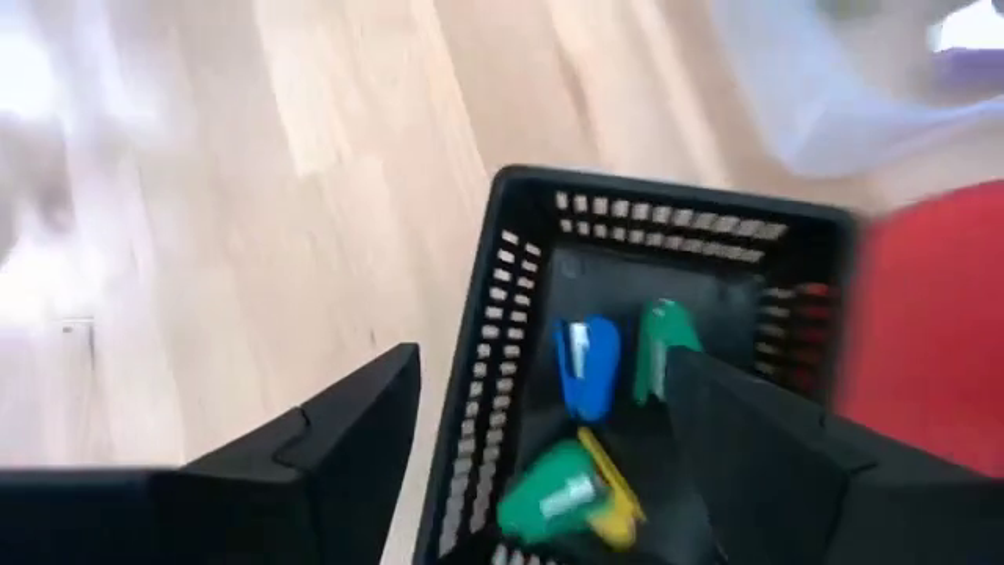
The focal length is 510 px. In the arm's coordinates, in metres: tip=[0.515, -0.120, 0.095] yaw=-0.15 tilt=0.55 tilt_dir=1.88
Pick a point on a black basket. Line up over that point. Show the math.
Black basket: at (601, 244)
Spot straight below the gripper: (589, 358)
Gap right in the picture ≈ 0.004 m
Gap up in the picture ≈ 0.047 m
Picture right, in the arm's axes = (cos(yaw), sin(yaw)) = (cos(-0.15), sin(-0.15)) = (0.989, -0.149)
Picture up, in the arm's axes = (-sin(yaw), cos(yaw)) = (0.149, 0.989)
Move = gap right * picture right + gap up * picture up = 0.004 * (0.989, -0.149) + 0.047 * (0.149, 0.989) = (0.011, 0.046) m
New position = tip + move = (0.515, -0.120) + (0.011, 0.046) = (0.526, -0.074) m
Length of the move = sqrt(0.011^2 + 0.046^2) = 0.047 m
Lined up to begin with (within 0.02 m)? 0.047 >= 0.02, so no
